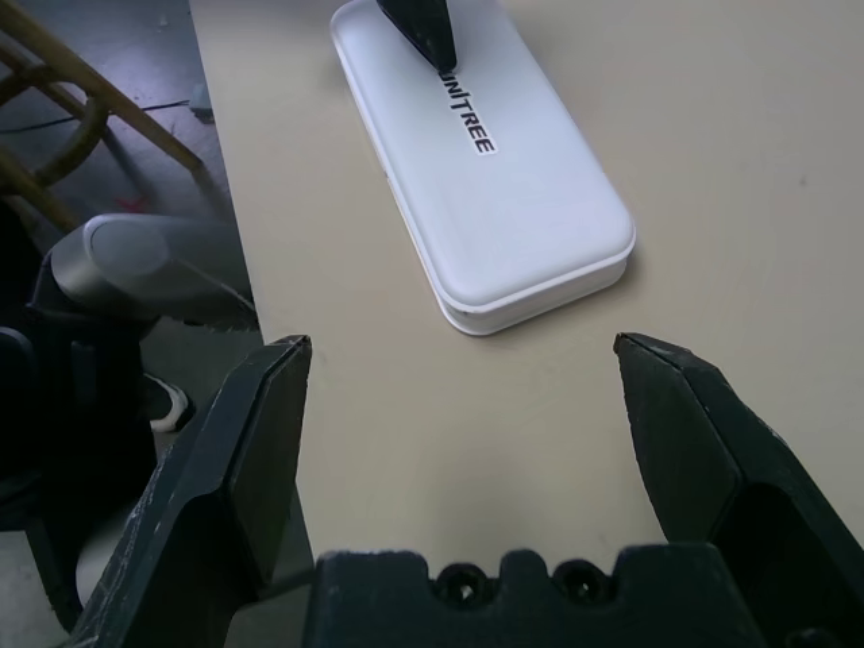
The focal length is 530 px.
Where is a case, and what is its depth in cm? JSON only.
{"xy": [498, 176], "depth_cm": 23.0}
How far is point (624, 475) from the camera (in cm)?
20.5
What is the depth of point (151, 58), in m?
1.404
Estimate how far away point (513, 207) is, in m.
0.223
